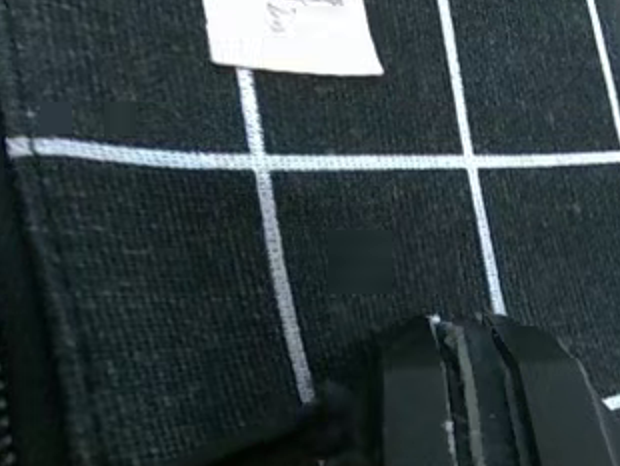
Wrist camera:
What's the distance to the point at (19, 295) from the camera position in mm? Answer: 86 mm.
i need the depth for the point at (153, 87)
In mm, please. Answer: 99 mm.
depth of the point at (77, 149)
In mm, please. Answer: 92 mm.
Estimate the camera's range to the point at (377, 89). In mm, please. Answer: 114 mm.
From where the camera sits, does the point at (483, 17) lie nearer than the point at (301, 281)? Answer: No.
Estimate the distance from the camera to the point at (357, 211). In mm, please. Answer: 105 mm.
